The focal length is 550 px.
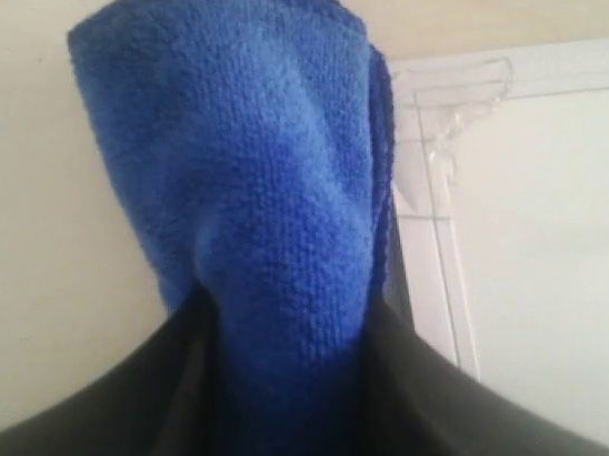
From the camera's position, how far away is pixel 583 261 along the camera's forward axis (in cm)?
14.9

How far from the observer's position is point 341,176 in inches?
4.07

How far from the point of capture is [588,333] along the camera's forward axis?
0.482ft

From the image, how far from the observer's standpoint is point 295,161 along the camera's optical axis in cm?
9.7

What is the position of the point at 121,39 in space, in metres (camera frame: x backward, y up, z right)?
(-0.097, 0.034, -0.033)

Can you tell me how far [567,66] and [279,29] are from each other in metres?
0.099

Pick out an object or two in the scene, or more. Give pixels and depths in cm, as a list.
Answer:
- blue cloth [251,180]: 9.5 cm

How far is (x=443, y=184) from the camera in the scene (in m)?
0.150

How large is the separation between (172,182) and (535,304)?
0.100 m

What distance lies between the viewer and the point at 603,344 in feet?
0.481

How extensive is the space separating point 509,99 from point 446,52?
0.87 inches

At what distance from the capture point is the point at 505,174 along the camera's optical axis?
0.152 metres

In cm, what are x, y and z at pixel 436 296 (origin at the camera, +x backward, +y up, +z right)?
(-14.6, -1.8, 3.4)

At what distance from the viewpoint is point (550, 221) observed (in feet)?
0.493

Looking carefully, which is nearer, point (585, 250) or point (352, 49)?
point (352, 49)

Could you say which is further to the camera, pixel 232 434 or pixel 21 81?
pixel 21 81
